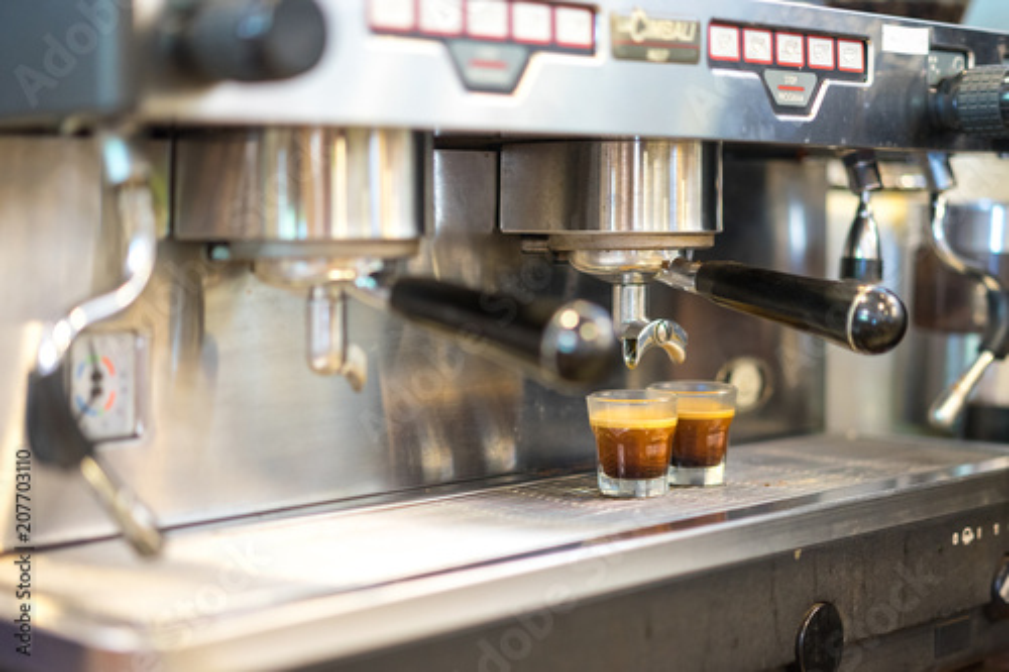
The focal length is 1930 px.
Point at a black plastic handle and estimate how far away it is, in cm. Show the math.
Pixel: (517, 327)
Endpoints: (390, 293), (618, 356)
Apparent size = √((618 - 390)² + (356 - 293)²) = 237 px
Physical size ≈ 11.4 cm
Depth = focal length · physical size / apparent size = 1930 · 11.4 / 237 = 92.8 cm
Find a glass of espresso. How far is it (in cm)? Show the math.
Pixel: (632, 440)
Endpoints: (630, 390), (636, 495)
Apparent size = √((636 - 630)² + (495 - 390)²) = 105 px
Physical size ≈ 6.4 cm
Depth = focal length · physical size / apparent size = 1930 · 6.4 / 105 = 117.6 cm
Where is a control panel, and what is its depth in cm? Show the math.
Pixel: (788, 61)
Endpoints: (709, 47), (866, 73)
Apparent size = √((866 - 709)² + (73 - 47)²) = 159 px
Physical size ≈ 9.1 cm
Depth = focal length · physical size / apparent size = 1930 · 9.1 / 159 = 110.5 cm
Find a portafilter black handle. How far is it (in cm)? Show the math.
Pixel: (800, 301)
Endpoints: (668, 269), (907, 327)
Apparent size = √((907 - 668)² + (327 - 269)²) = 246 px
Physical size ≈ 13.5 cm
Depth = focal length · physical size / apparent size = 1930 · 13.5 / 246 = 105.9 cm
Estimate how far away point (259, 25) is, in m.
0.864
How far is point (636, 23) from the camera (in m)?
1.026
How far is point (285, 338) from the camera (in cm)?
114.1
